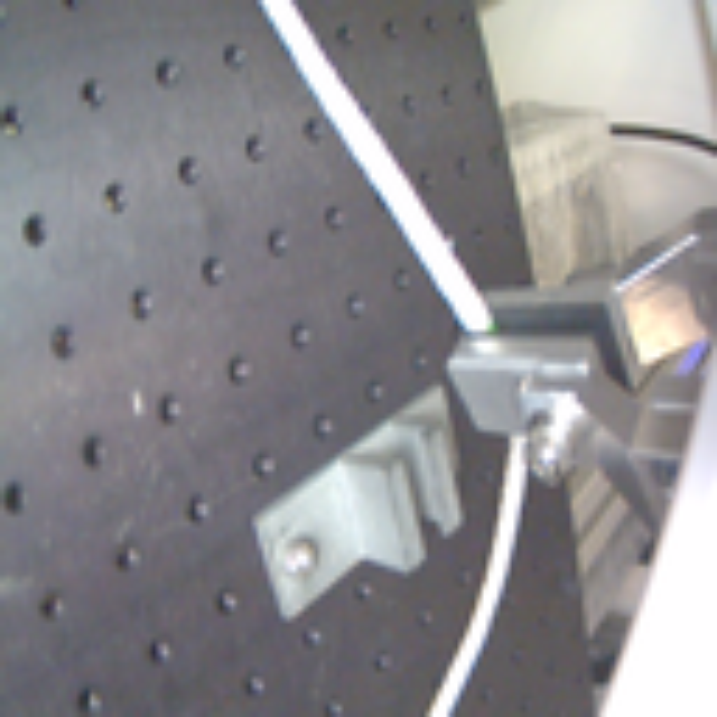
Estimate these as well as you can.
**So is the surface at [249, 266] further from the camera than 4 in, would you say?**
yes

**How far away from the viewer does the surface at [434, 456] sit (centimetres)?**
19.8 cm

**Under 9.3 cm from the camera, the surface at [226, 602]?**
no

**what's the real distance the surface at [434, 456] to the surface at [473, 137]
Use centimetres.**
11.3 cm

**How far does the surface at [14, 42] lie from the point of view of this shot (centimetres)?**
13.6 cm

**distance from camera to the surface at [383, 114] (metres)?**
0.217 m

